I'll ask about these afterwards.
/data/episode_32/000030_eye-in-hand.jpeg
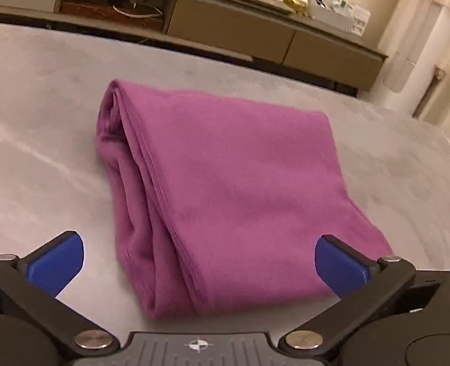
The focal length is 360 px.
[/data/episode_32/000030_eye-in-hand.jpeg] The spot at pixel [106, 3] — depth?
Approximately 135.6 centimeters.
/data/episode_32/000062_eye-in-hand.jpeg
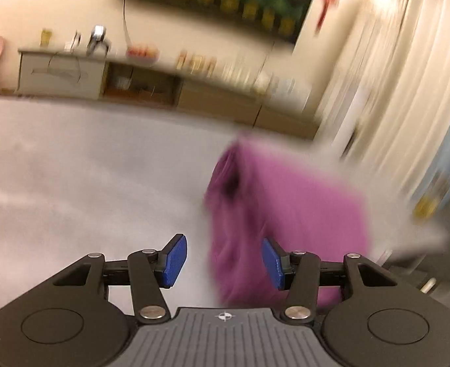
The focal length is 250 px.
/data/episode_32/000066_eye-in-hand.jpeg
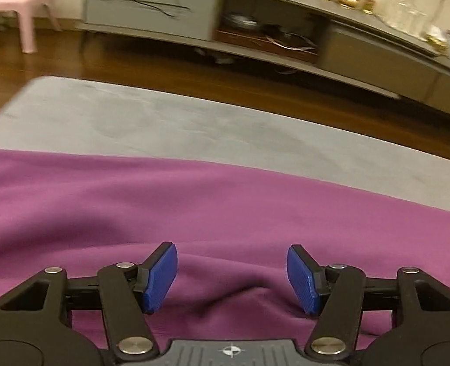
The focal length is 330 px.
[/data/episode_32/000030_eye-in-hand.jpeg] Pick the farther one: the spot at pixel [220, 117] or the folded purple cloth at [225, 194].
The spot at pixel [220, 117].
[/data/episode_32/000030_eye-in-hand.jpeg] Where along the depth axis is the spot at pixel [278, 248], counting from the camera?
Approximately 21.4 centimeters.
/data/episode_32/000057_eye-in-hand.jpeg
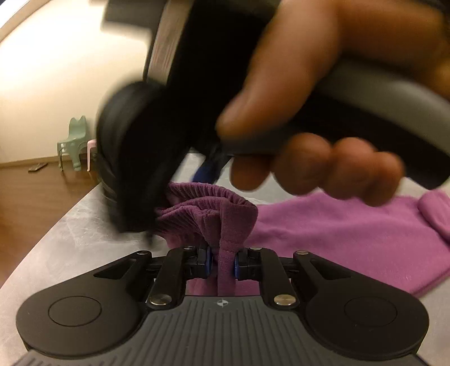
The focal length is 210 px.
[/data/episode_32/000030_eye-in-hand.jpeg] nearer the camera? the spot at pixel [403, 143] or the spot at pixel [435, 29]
The spot at pixel [403, 143].
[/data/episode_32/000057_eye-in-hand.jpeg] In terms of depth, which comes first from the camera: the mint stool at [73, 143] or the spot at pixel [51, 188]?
The spot at pixel [51, 188].
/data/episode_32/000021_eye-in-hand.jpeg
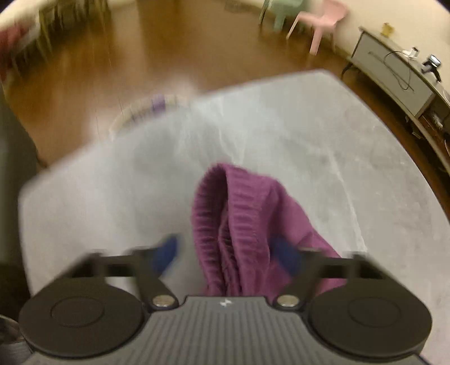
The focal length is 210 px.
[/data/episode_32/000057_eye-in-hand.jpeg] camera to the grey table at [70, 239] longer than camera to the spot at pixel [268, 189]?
No.
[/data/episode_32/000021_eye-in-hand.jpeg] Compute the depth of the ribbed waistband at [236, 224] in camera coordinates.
Approximately 13.9 centimeters.
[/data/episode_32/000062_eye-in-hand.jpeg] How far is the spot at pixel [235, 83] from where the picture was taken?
Approximately 166.2 centimeters.
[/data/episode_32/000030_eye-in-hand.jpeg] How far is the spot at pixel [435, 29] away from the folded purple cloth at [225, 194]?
Approximately 189.3 centimeters.
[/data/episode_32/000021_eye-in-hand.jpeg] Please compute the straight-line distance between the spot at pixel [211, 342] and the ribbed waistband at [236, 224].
Approximately 9.7 centimeters.
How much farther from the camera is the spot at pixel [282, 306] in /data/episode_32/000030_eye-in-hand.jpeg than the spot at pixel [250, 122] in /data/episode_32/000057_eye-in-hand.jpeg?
16.5 centimeters.
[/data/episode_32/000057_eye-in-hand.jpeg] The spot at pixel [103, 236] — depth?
Approximately 25.9 centimeters.
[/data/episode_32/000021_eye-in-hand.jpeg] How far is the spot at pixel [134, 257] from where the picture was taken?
Approximately 8.2 centimeters.
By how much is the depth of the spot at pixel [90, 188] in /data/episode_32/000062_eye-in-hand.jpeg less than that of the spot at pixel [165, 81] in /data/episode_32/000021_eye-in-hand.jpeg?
108.8 centimeters.
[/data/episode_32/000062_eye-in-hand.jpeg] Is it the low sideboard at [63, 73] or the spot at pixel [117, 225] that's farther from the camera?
The low sideboard at [63, 73].
